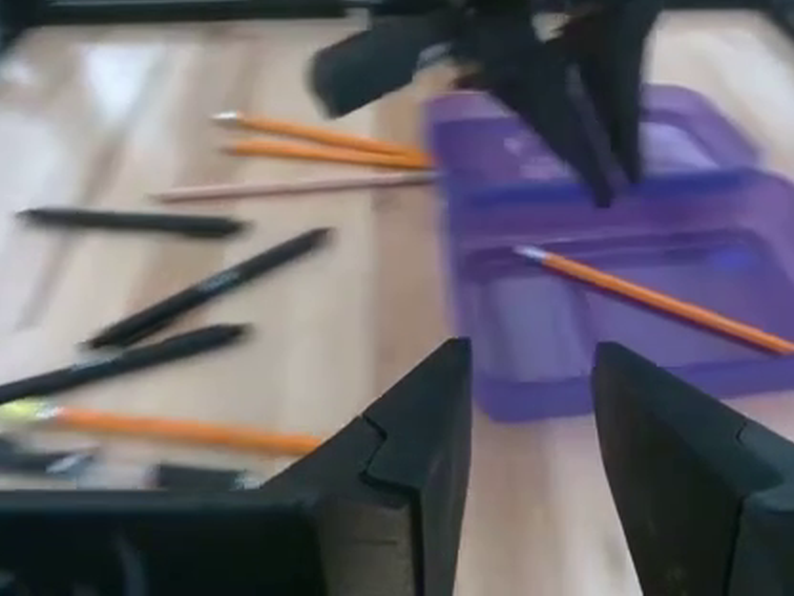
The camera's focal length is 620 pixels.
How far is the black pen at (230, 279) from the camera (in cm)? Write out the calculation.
True size ≈ 13.7 cm
Opposite edges: (96, 347), (328, 230)
Size in the image = √((328 - 96)² + (347 - 230)²) = 260 px
Distance = focal length × true size / size in the image = 620 × 13.7 / 260 = 32.7 cm
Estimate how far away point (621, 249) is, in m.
0.382
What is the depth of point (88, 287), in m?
0.350
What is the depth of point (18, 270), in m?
0.359
